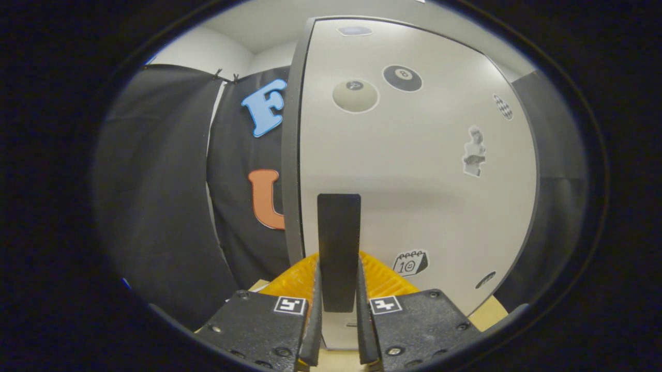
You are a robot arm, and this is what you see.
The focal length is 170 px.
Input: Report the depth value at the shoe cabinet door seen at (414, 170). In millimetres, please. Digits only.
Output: 144
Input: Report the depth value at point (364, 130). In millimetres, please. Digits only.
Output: 140
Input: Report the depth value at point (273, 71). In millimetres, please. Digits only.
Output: 697
